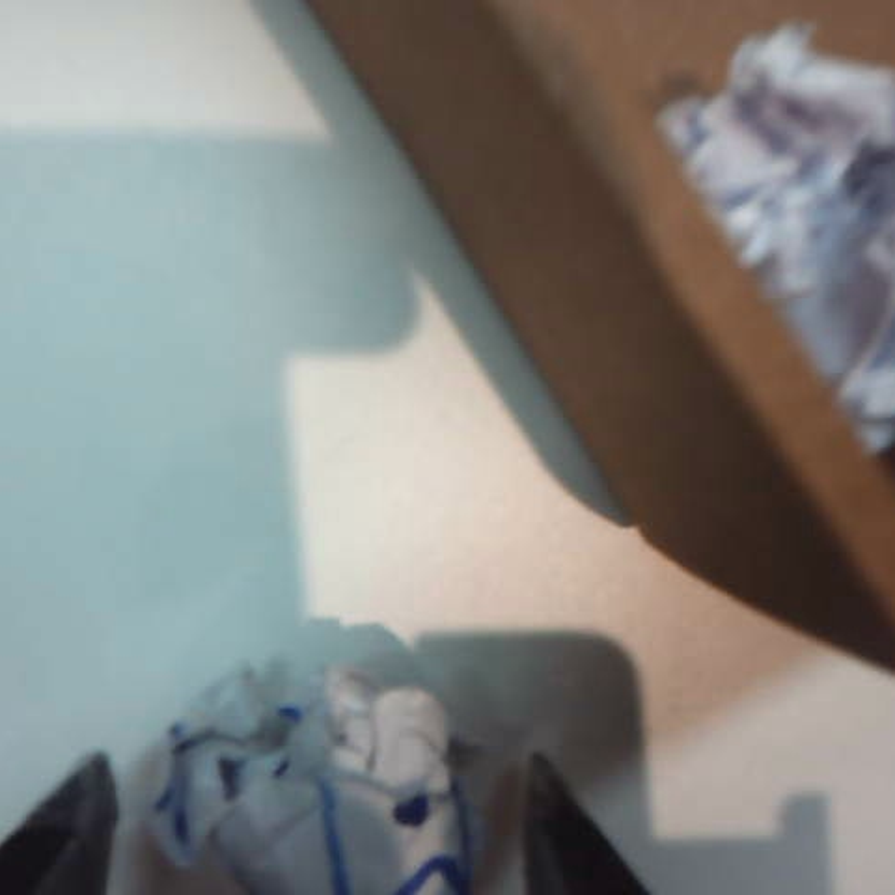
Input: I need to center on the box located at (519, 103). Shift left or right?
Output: right
